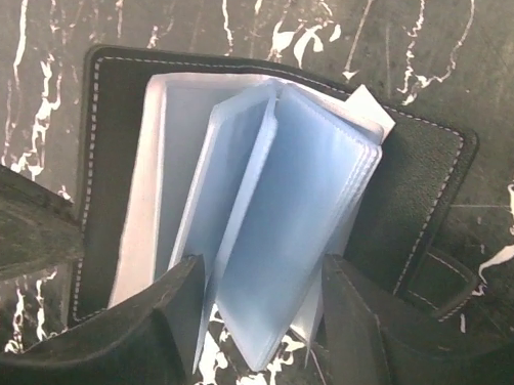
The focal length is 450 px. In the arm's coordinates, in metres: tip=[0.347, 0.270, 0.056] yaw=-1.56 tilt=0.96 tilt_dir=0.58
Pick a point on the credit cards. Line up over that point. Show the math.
Credit cards: at (294, 203)
Spot straight below the gripper: (268, 260)
Gap right in the picture ≈ 0.010 m
Gap up in the picture ≈ 0.020 m
Picture right, in the arm's axes = (cos(yaw), sin(yaw)) = (cos(-1.56), sin(-1.56)) = (0.011, -1.000)
Picture up, in the arm's axes = (-sin(yaw), cos(yaw)) = (1.000, 0.011)
Move = gap right × picture right + gap up × picture up = 0.010 × (0.011, -1.000) + 0.020 × (1.000, 0.011) = (0.020, -0.010) m
New position = tip + move = (0.347, 0.270) + (0.020, -0.010) = (0.367, 0.260) m
Distance to move = √(0.020² + (-0.010)²) = 0.022 m
Lined up before the move (within 0.02 m)? 0.022 ≥ 0.02, so no
